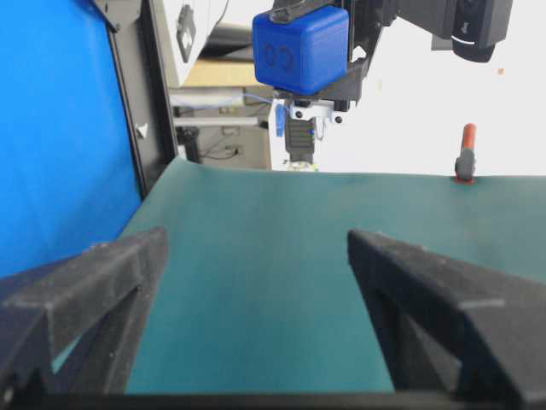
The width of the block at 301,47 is 56 mm.
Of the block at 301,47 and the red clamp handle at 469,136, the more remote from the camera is the red clamp handle.
